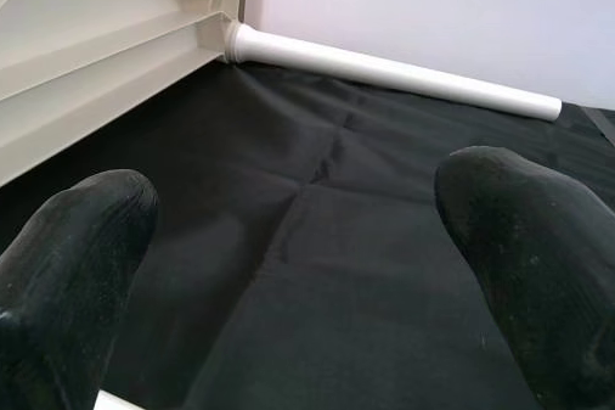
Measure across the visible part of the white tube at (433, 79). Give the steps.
Physical size ≈ 39.1 cm
Edges: (229, 41), (561, 103)
Size in pixels = √((561 − 229)² + (103 − 41)²) = 338 px
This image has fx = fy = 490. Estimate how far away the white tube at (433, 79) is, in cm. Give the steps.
Depth = focal length × physical size ÷ size in pixels = 490 × 39.1 ÷ 338 = 56.7 cm
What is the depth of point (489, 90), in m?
0.571
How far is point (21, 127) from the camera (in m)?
0.287
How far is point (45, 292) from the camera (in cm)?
6.2
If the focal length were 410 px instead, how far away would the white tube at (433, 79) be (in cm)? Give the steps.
Depth = focal length × physical size ÷ size in pixels = 410 × 39.1 ÷ 338 = 47.4 cm
